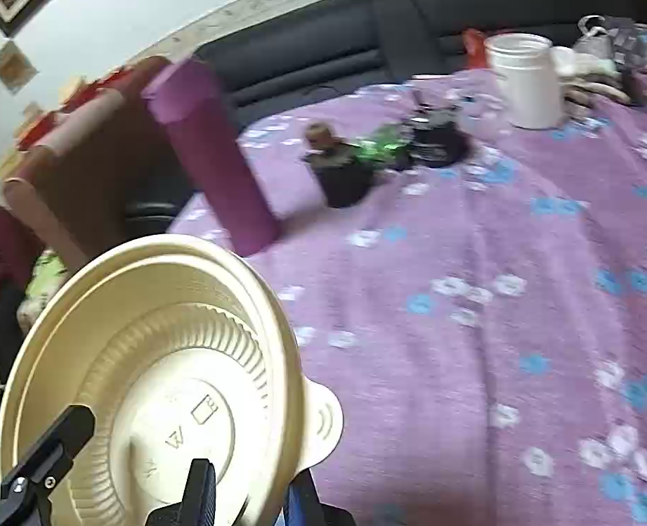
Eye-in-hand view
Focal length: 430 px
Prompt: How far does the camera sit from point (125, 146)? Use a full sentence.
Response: The depth of point (125, 146) is 150.7cm.

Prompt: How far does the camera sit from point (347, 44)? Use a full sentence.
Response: The depth of point (347, 44) is 141.2cm.

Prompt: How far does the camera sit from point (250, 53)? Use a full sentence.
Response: The depth of point (250, 53) is 153.0cm.

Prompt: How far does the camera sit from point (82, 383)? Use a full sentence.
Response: The depth of point (82, 383) is 17.6cm.

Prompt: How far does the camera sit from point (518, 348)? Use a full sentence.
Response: The depth of point (518, 348) is 28.6cm.

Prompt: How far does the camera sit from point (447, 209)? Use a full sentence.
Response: The depth of point (447, 209) is 42.2cm.

